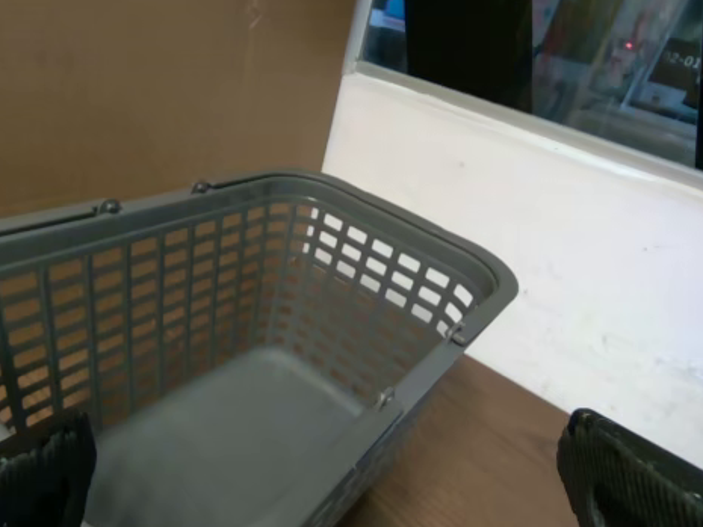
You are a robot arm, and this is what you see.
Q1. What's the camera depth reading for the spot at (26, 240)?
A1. approximately 338mm

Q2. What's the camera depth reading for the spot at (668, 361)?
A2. approximately 661mm

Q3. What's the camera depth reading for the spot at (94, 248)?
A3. approximately 388mm

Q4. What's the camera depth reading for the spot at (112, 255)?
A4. approximately 416mm

